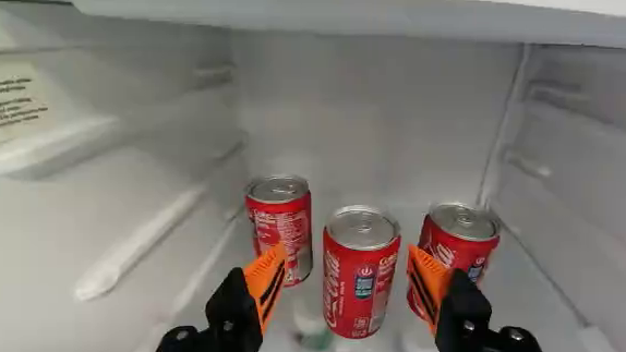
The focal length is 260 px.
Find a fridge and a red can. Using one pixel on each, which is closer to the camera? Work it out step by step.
Fridge: pixel (406, 73), depth ≈ 33.7 cm
Red can: pixel (360, 235), depth ≈ 18.4 cm
Depths: 18.4 < 33.7
Closer to the camera: red can
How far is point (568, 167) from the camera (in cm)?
27.3
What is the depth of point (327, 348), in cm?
23.9
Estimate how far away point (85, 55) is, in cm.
14.6
